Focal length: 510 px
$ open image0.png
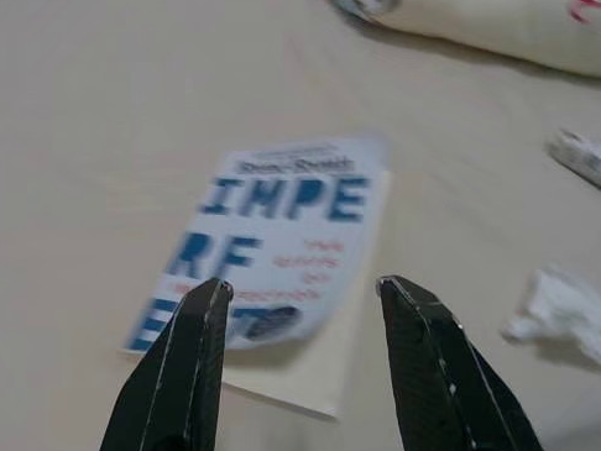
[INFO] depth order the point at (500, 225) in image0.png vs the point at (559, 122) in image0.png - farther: The point at (559, 122) in image0.png.
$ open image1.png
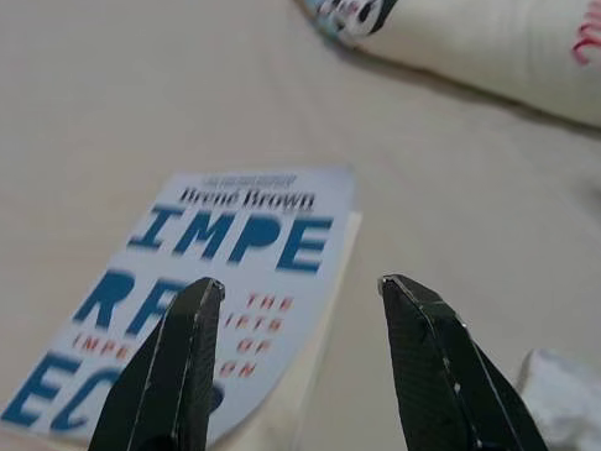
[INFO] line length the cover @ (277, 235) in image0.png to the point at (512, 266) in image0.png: 165 mm.
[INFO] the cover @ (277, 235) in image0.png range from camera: 357 mm.
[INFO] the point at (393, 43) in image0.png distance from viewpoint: 539 mm.
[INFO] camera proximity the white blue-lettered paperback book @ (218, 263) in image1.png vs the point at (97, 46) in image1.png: The white blue-lettered paperback book @ (218, 263) in image1.png.
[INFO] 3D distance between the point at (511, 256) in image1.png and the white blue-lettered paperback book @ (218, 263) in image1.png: 191 mm.
